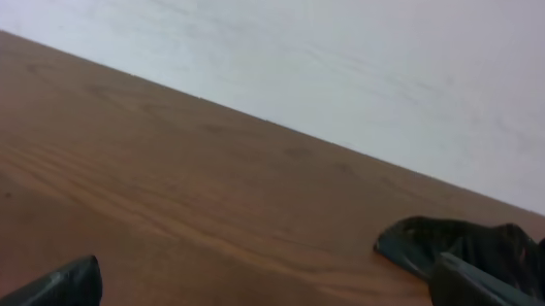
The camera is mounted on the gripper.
Of the spot at pixel (370, 111) and the spot at pixel (354, 269), the one in front from the camera's view is the spot at pixel (354, 269).
The pale wall @ (350, 46) and the spot at pixel (212, 201) are 34.0 centimetres apart.
Relative to the camera, the pale wall @ (350, 46) sits at a depth of 54.3 centimetres.
Along the camera's viewing axis, the spot at pixel (362, 182) is 52.5 centimetres out.
Checking the spot at pixel (186, 257) against the spot at pixel (92, 33), the one with less depth is the spot at pixel (186, 257).
From the viewpoint of this photo, the spot at pixel (212, 201) is 37.8 centimetres away.
